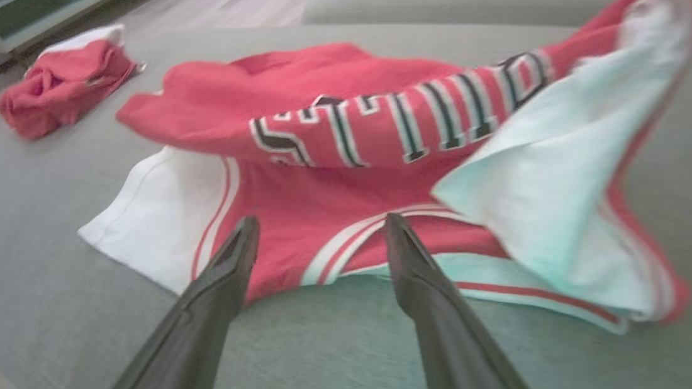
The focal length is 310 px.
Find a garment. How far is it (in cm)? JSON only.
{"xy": [82, 66], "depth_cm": 37.0}
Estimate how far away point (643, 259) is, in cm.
12.4
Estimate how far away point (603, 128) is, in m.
0.120
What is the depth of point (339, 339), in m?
0.159
